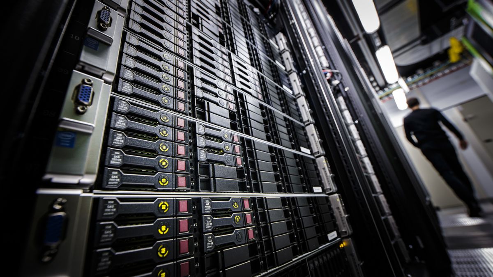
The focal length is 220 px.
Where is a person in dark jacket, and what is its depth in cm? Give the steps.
Location: (440, 149)
Edge pixels: (408, 98), (480, 216)
Size in pixels = sqrt((480 - 408)^2 + (216 - 98)^2) = 138 px
True size ≈ 160.8 cm
Depth = focal length * true size / size in pixels = 220 * 160.8 / 138 = 256.3 cm
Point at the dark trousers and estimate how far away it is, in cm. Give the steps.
Location: (451, 171)
Edge pixels: (432, 143), (478, 210)
Size in pixels = sqrt((478 - 432)^2 + (210 - 143)^2) = 81 px
True size ≈ 92.6 cm
Depth = focal length * true size / size in pixels = 220 * 92.6 / 81 = 251.5 cm
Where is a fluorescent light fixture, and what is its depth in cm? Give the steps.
Location: (387, 64)
Edge pixels: (381, 46), (393, 83)
Size in pixels = sqrt((393 - 381)^2 + (83 - 46)^2) = 39 px
True size ≈ 57.5 cm
Depth = focal length * true size / size in pixels = 220 * 57.5 / 39 = 324.4 cm
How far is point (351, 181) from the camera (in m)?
1.667
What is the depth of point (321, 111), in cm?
187.3
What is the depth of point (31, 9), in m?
0.733
